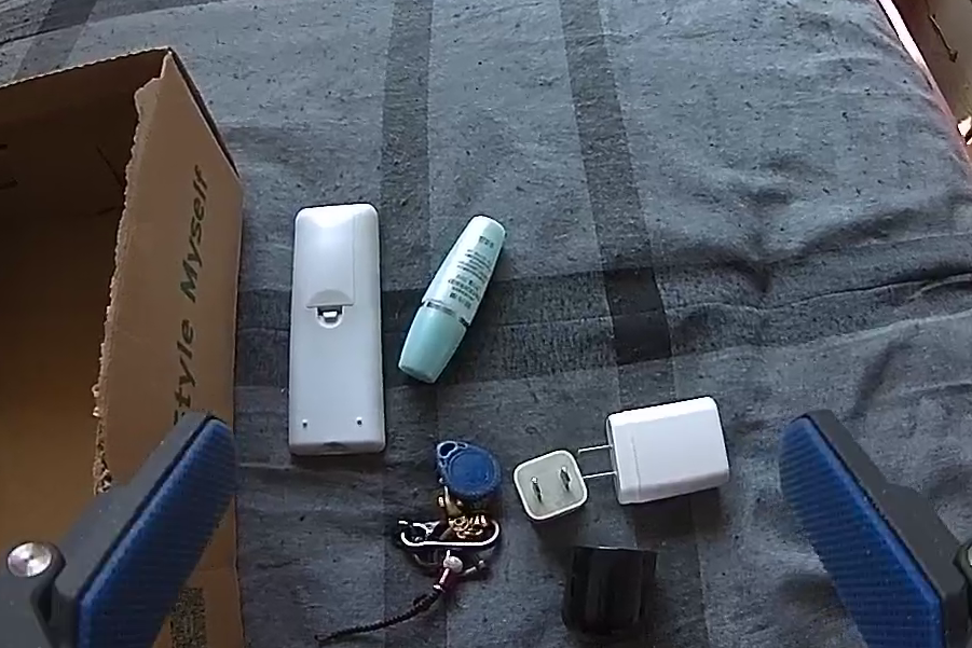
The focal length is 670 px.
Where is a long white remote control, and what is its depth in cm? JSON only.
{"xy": [337, 248], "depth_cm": 33.2}
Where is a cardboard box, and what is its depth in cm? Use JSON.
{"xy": [37, 277], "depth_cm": 32.7}
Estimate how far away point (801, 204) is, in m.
0.361
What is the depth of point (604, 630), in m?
0.228
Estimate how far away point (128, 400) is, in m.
0.198
